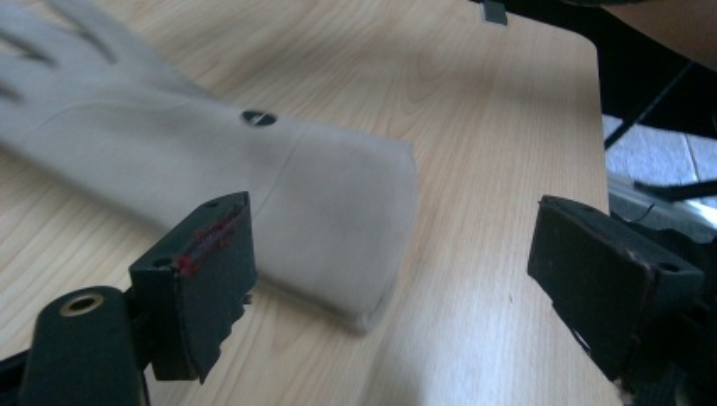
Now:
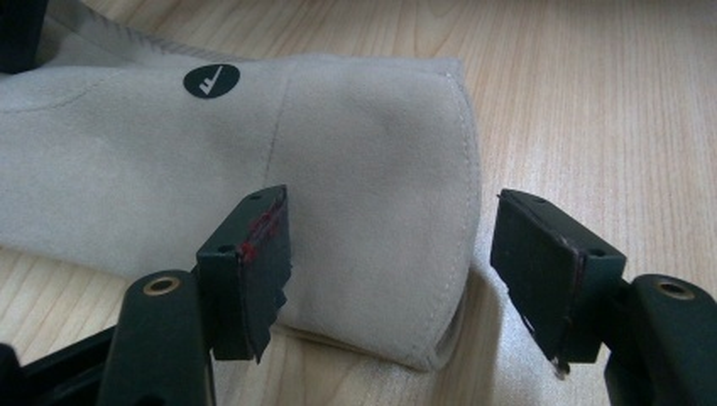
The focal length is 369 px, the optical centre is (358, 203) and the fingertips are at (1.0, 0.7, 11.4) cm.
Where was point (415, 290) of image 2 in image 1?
[367, 265]
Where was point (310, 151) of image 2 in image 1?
[306, 174]
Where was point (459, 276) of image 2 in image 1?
[396, 262]
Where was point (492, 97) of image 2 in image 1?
[435, 170]
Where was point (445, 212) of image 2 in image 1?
[393, 219]
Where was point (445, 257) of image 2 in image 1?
[389, 250]
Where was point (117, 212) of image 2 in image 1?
[174, 185]
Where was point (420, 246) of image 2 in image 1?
[373, 241]
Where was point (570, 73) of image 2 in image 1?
[491, 162]
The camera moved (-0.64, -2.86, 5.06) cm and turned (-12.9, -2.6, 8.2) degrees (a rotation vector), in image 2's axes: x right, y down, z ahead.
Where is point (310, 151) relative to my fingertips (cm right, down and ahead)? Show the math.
Same point in image 1: (306, 174)
Lens distortion: small
With the camera's turn undone = (306, 174) rotated by (12.9, 2.6, -8.2) degrees = (311, 95)
Parallax in y = 95 - 151 = -56 px
Pixels from centre = 95 - 203 = -108 px
Depth = (focal length × move down - pixels from centre × move ahead) / parallax = (369 × (-2.86) - (-108) × 5.06) / (-56) = (-1055.34 - (-546.48)) / (-56) = -508.86 / (-56) = 9.1 cm
Right of the camera = (x - centre x) × depth / focal length = (310 - 358) × 9.1 / 369 = -1.2 cm
Down from the camera = (y - centre y) × depth / focal length = (151 - 203) × 9.1 / 369 = -1.3 cm
From the fingertips = (right, down, depth) - fingertips = (-1.2, -1.3, 9.1) - (1.0, 0.7, 11.4) = (-2.2, -2.0, -2.3) cm
If I closed now, would that point be between the fingertips? no
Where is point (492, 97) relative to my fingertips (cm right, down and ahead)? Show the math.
Same point in image 1: (435, 170)
Lens distortion: small
With the camera's turn undone = (435, 170) rotated by (12.9, 2.6, -8.2) degrees = (445, 70)
Parallax in x = 445 - 492 = -47 px
Pixels from centre = 445 - 358 = 87 px
Depth = (focal length × move right - pixels from centre × move ahead) / parallax = (369 × (-0.64) - 87 × 5.06) / (-47) = (-236.16 - 440.22) / (-47) = -676.38 / (-47) = 14.4 cm
Right of the camera = (x - centre x) × depth / focal length = (492 - 358) × 14.4 / 369 = 5.2 cm
Down from the camera = (y - centre y) × depth / focal length = (97 - 203) × 14.4 / 369 = -4.1 cm
From the fingertips = (right, down, depth) - fingertips = (5.2, -4.1, 14.4) - (1.0, 0.7, 11.4) = (4.2, -4.8, 3.0) cm
If I closed now, would that point be between the fingertips? no
